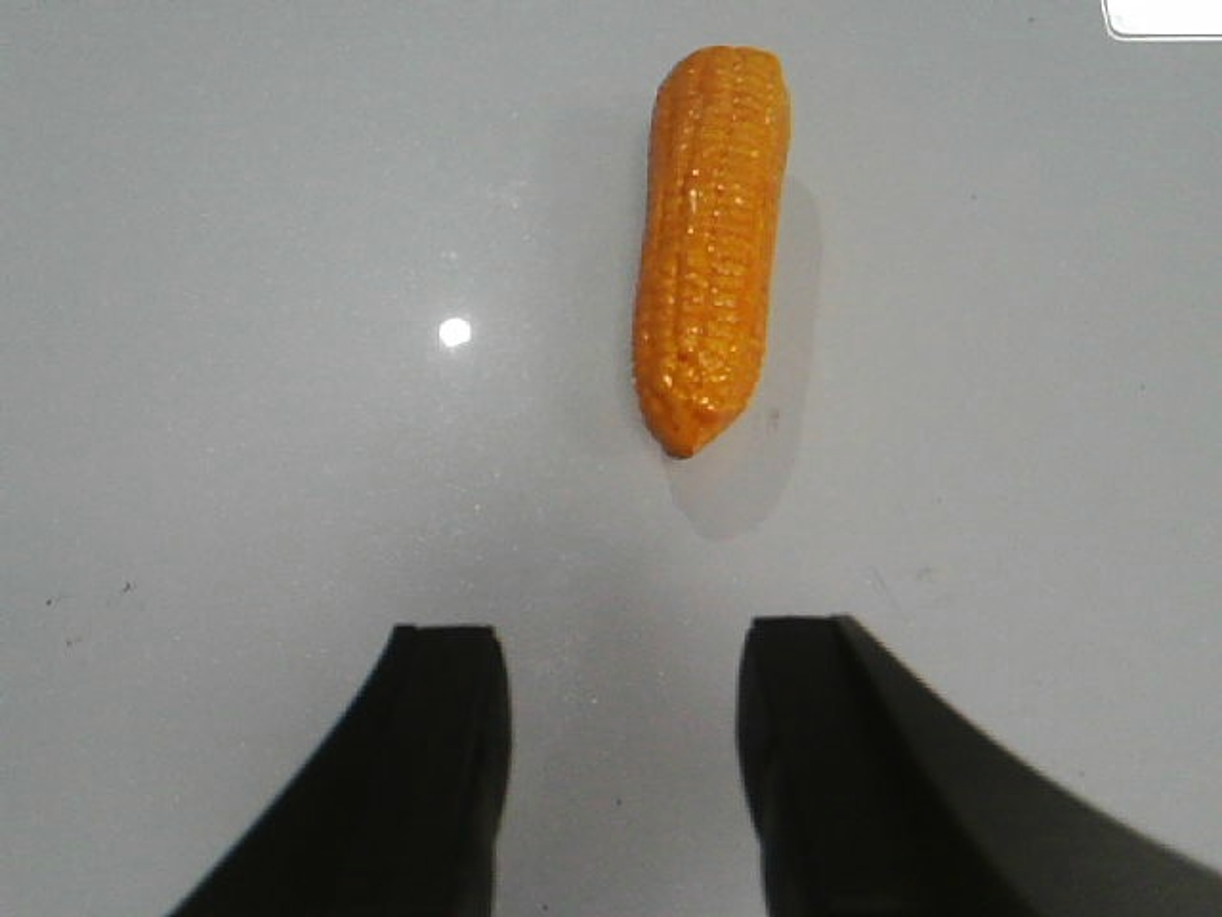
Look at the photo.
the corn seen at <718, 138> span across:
3.8 centimeters
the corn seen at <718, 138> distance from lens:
27.9 centimeters
